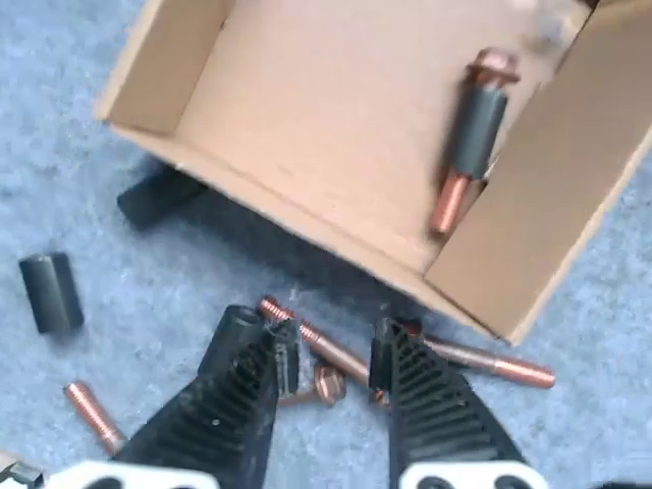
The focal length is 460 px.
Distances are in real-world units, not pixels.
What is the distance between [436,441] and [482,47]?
0.161 metres

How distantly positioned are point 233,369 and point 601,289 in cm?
16.9

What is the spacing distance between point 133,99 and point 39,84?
0.077 metres

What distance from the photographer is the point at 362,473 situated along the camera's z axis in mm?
216

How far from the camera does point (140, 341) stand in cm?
20.8

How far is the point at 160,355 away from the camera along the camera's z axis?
0.684 feet

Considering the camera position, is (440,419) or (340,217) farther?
(340,217)

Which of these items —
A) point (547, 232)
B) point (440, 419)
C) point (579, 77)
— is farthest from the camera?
point (579, 77)

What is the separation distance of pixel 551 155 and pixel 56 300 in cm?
20.2

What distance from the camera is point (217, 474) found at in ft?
0.250

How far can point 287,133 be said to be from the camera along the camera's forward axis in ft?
0.629

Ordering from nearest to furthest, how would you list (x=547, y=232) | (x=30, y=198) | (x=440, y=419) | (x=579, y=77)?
(x=440, y=419) < (x=547, y=232) < (x=579, y=77) < (x=30, y=198)

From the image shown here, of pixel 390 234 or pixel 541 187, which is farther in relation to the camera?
pixel 390 234

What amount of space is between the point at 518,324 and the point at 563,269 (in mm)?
22

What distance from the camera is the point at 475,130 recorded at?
0.582 feet

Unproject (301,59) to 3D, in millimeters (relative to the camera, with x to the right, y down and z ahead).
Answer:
(-15, -76, 188)

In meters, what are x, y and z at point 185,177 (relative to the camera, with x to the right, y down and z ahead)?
(-0.061, -0.027, 0.185)

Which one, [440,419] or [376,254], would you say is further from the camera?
[376,254]

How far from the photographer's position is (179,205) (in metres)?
0.193

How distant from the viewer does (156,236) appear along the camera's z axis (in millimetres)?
201

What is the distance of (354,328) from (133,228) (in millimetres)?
106

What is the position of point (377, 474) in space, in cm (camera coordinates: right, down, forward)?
(1.9, 10.7, 21.6)

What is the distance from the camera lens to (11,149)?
0.197 meters
